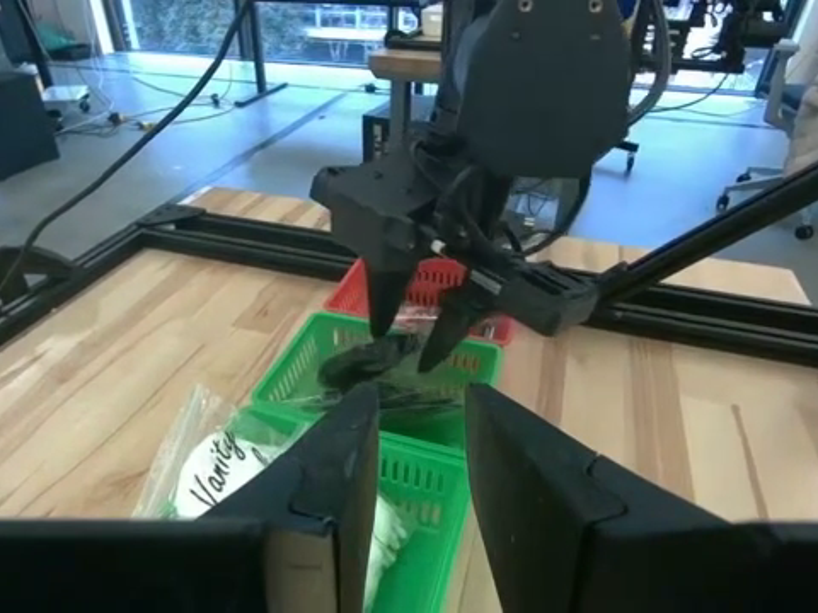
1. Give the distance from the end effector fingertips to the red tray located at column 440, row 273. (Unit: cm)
Close to 42.3 cm.
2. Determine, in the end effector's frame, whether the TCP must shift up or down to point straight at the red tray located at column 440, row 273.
In the end effector's frame, pointing straight at the red tray located at column 440, row 273 requires the gripper to move down.
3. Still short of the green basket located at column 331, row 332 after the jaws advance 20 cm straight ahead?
Yes
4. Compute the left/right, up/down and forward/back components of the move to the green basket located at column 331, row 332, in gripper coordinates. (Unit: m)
Move the gripper 0.049 m left, 0.113 m down and 0.317 m forward.
